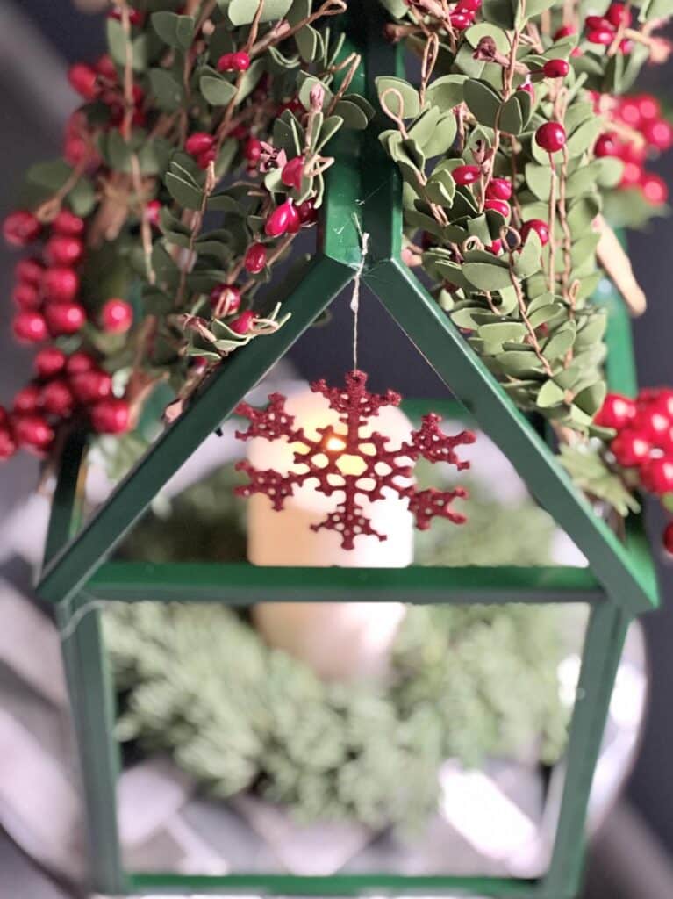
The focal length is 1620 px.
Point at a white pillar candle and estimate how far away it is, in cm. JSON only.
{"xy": [304, 547], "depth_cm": 72.0}
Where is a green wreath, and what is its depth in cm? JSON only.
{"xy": [339, 723], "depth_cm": 73.7}
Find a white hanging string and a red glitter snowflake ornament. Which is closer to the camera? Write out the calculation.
White hanging string: pixel (358, 284), depth ≈ 54.5 cm
Red glitter snowflake ornament: pixel (357, 446), depth ≈ 60.0 cm
Compare the depths: 54.5 < 60.0
Answer: white hanging string
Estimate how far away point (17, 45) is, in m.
0.842
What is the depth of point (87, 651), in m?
0.656
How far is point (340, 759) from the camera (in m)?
0.734
